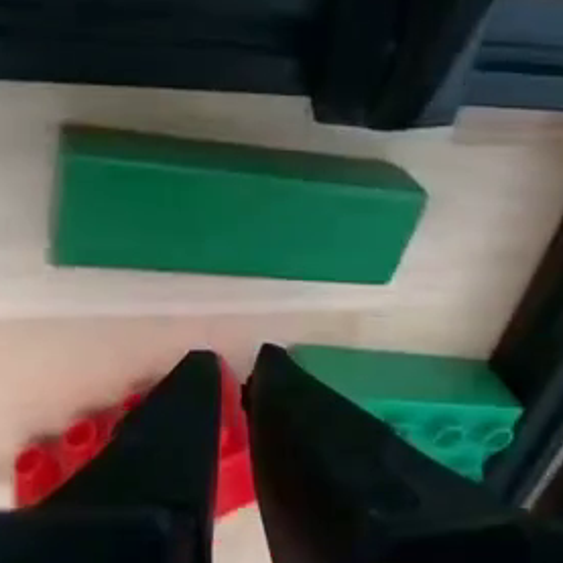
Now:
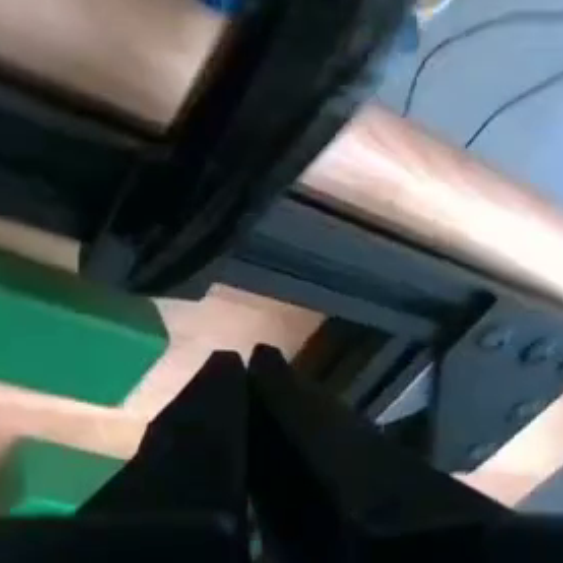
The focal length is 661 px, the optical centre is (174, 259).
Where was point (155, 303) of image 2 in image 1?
[400, 165]
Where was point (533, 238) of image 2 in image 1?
out of view
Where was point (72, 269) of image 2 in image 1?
[304, 148]
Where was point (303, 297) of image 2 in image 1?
out of view
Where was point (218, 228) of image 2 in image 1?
[455, 23]
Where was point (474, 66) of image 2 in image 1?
out of view
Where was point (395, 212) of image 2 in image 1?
out of view
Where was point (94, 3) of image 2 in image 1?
out of view
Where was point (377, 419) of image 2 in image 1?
out of view
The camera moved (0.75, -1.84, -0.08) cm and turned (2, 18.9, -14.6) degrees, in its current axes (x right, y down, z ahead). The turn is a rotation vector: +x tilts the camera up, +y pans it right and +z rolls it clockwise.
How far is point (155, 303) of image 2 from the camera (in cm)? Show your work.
Match in image 1: (400, 165)
Lens distortion: small
Without the rotation = (400, 165) rotated by (-2, -18.9, 14.6) degrees = (188, 223)
Shift in y = 223 - 303 = -80 px
Pixels from centre = 223 - 259 = -36 px
Depth = (focal length * move down - pixels from centre * move ahead) / shift = (661 * (-1.84) - (-36) * (-0.08)) / (-80) = (-1216.24 - 2.88) / (-80) = -1219.12 / (-80) = 15.2 cm
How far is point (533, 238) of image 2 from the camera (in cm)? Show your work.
Match in image 1: out of view, so can't triangulate
Depth: about 18.3 cm
